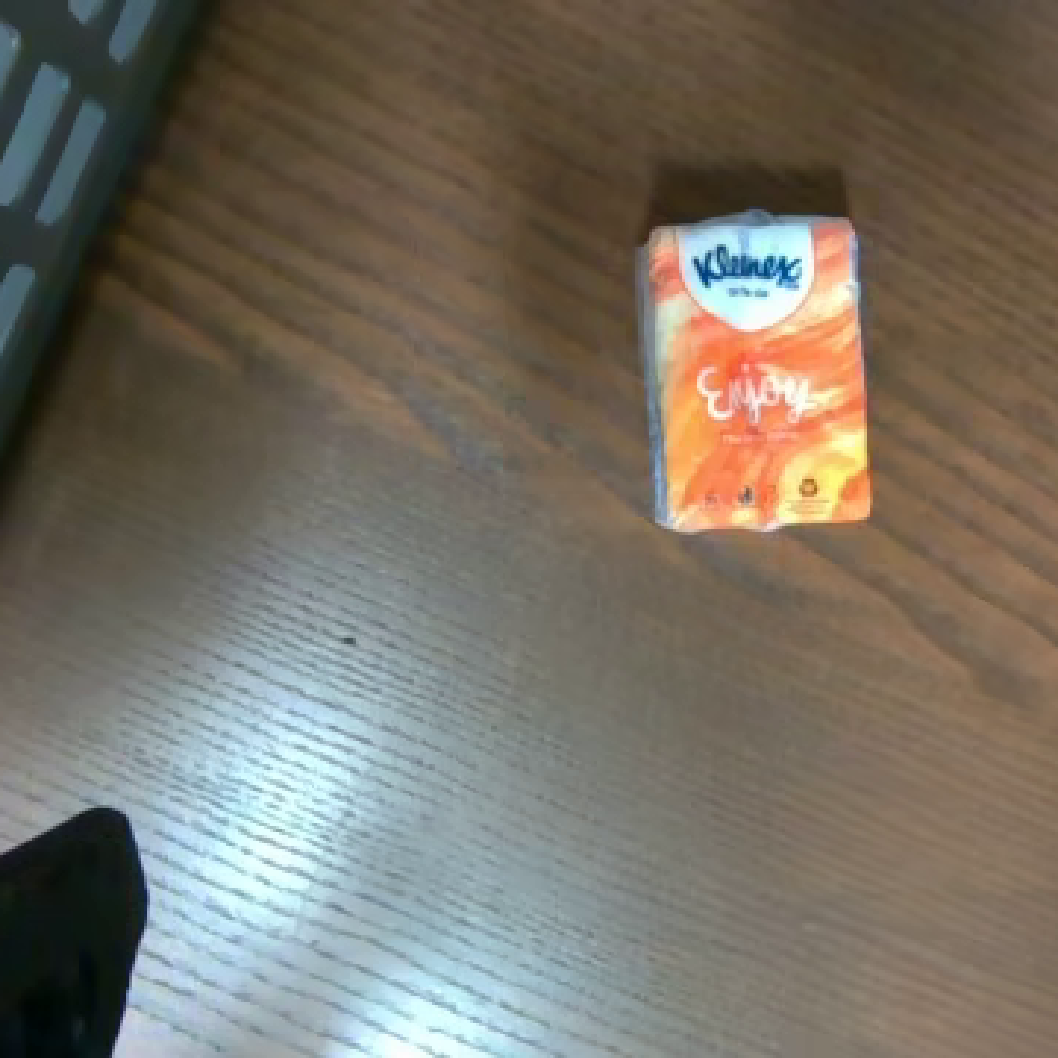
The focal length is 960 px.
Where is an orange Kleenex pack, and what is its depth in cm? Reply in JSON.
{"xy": [750, 274], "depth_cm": 22.9}
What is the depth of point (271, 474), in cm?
25.1
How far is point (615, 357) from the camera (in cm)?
25.6
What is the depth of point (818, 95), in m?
0.254
